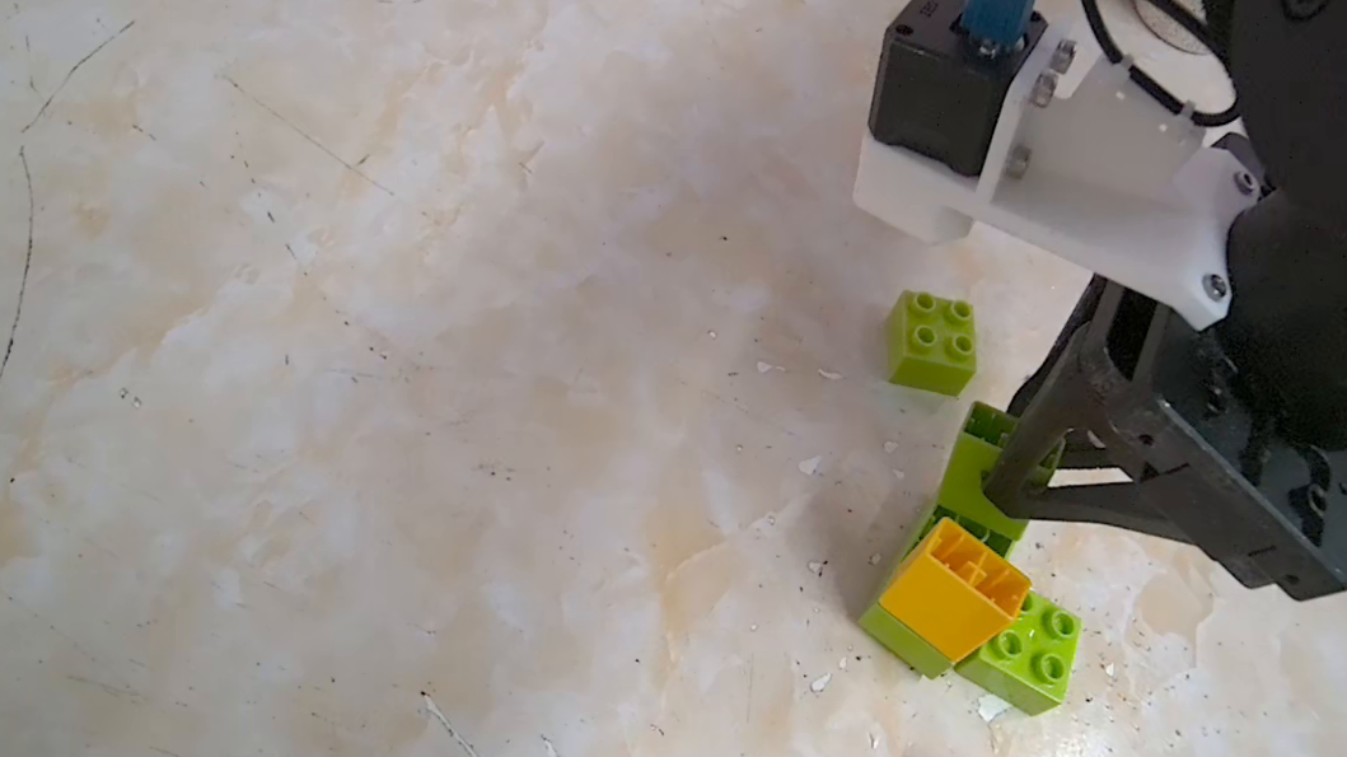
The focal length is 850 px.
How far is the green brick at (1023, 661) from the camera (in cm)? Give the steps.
Actual size ≈ 3.4 cm
Edge pixels: (1002, 698), (1057, 607)
Size in pixels = √((1057 - 1002)² + (698 - 607)²) = 106 px
Depth = focal length × actual size / size in pixels = 850 × 3.4 / 106 = 27.3 cm
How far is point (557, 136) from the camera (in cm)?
37.4
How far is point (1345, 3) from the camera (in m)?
0.11
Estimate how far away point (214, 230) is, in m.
0.32
